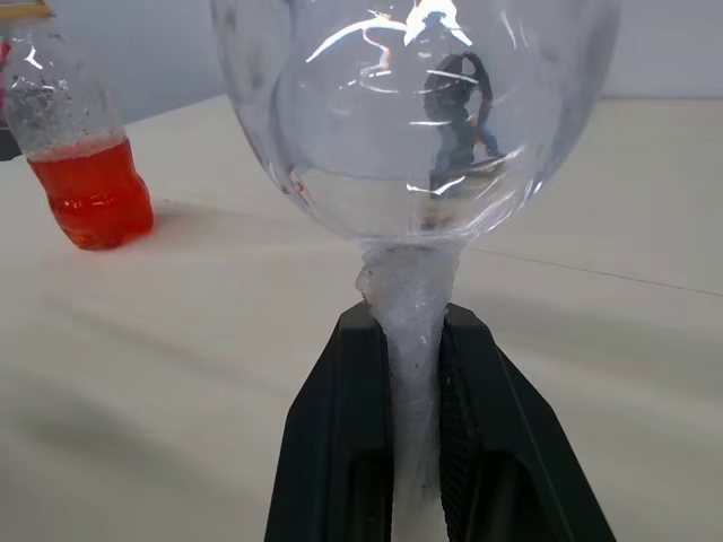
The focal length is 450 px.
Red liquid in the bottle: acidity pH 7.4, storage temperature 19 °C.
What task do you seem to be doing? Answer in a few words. Gripping a clear object by its stem
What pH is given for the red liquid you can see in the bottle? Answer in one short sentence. The red liquid's pH is given as 7.4.
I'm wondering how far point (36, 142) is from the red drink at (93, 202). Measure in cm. roughly 4.7 cm
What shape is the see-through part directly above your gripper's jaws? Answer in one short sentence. It is a rounded bowl shape that narrows toward the bottom.
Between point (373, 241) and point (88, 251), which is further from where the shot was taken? point (88, 251)
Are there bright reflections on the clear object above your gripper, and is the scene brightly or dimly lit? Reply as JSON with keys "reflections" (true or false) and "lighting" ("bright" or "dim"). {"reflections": true, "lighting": "bright"}
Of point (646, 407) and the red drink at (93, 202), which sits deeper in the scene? the red drink at (93, 202)
